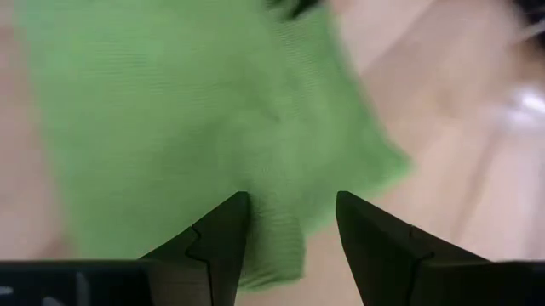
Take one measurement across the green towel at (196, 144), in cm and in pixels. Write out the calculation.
Physical size ≈ 19.9 cm
Edge pixels: (46, 144), (391, 144)
Size in pixels = 391 - 46 = 345 px
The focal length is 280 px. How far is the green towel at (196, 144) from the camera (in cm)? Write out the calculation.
Depth = focal length * physical size / size in pixels = 280 * 19.9 / 345 = 16.2 cm
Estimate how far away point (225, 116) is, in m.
0.15
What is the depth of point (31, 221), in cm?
11.2
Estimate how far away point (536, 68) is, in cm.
31.9
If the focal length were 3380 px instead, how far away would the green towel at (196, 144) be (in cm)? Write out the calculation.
Depth = focal length * physical size / size in pixels = 3380 * 19.9 / 345 = 195.0 cm
